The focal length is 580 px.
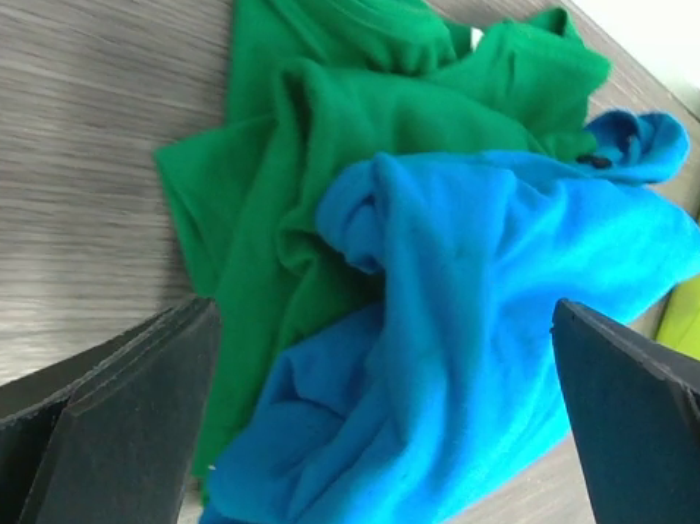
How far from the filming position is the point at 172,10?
0.173 meters

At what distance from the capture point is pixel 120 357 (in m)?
0.103

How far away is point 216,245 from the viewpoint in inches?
7.63

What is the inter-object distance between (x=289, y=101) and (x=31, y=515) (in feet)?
0.449

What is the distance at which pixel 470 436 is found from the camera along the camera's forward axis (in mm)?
150

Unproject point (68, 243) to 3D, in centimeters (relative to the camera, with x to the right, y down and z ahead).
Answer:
(-8.1, -0.5, 17.2)

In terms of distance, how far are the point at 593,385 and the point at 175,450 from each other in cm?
8.7

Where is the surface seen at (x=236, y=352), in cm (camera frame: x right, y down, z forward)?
(-3.6, 2.9, 19.0)

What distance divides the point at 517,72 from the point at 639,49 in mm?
198

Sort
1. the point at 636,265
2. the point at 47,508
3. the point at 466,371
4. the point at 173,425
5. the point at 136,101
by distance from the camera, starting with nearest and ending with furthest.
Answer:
the point at 47,508 < the point at 173,425 < the point at 466,371 < the point at 136,101 < the point at 636,265

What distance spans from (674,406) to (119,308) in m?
0.160

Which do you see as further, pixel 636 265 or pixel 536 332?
pixel 636 265

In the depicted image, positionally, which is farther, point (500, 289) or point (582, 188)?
point (582, 188)

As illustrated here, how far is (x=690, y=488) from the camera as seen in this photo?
0.078 meters

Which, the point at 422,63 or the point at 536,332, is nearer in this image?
the point at 536,332

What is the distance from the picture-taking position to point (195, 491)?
8.96 inches

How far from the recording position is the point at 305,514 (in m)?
0.159

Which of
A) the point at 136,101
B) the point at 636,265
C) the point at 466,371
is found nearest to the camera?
the point at 466,371

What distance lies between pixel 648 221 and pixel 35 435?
0.193 meters

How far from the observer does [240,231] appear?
186 millimetres

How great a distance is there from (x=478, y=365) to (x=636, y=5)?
34.0cm

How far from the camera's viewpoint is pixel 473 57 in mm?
236

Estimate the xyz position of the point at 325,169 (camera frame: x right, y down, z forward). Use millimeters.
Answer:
(-7, -29, 179)
